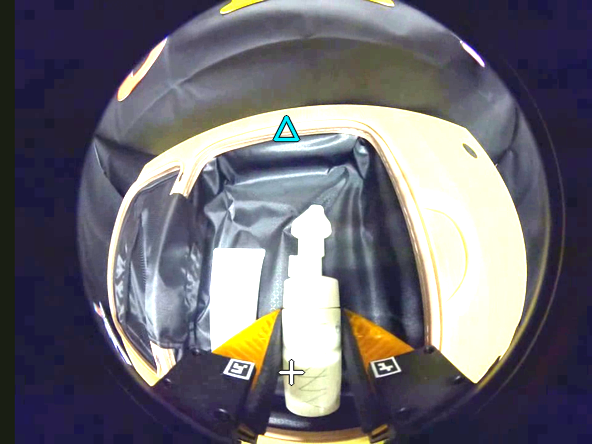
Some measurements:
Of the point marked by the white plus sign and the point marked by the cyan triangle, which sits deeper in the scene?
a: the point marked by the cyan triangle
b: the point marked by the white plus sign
a

